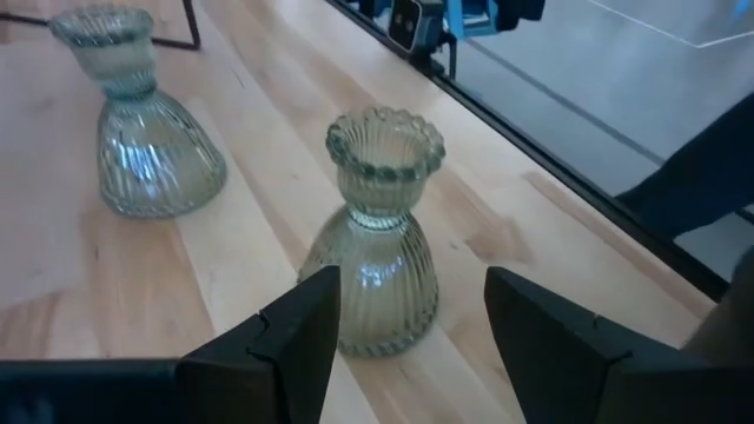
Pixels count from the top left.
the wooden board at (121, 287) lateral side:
left
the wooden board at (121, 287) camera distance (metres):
0.175
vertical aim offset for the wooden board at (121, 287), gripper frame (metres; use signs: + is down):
0.036
